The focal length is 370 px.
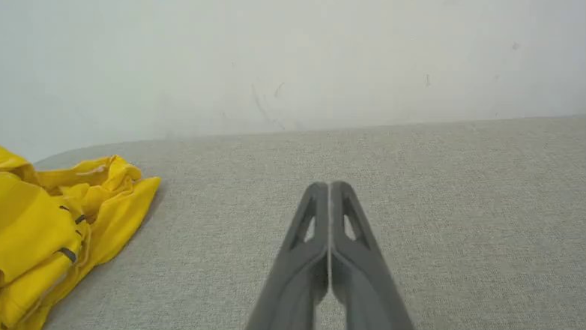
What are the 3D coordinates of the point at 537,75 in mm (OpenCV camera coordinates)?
(372, -138, 512)

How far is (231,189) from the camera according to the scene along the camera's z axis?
0.354 meters

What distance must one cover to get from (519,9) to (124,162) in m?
0.530

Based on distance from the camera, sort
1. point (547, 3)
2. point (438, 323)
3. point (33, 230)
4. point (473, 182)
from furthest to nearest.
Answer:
point (547, 3) > point (473, 182) > point (33, 230) > point (438, 323)

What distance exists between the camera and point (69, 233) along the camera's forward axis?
272mm

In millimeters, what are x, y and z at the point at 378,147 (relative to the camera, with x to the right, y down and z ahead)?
(93, -19, 389)

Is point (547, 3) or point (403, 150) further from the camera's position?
point (547, 3)

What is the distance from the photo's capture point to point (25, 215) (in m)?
0.277

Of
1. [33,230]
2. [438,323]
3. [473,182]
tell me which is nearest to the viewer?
[438,323]

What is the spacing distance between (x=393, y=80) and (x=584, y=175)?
0.302 metres

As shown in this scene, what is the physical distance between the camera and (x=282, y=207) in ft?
1.051

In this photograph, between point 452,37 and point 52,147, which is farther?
point 52,147

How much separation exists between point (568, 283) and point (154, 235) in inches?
12.22

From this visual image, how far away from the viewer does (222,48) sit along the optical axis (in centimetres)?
54.0

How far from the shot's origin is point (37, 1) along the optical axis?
0.524 meters

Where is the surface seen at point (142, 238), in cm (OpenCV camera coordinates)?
(-12.1, 6.0, 31.6)

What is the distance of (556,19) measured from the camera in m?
0.463

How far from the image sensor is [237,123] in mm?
611

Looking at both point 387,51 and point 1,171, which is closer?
point 1,171

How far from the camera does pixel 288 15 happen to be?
0.503 meters

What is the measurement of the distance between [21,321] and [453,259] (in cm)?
28.9

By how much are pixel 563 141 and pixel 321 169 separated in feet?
0.848

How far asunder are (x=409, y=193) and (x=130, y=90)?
18.45 inches
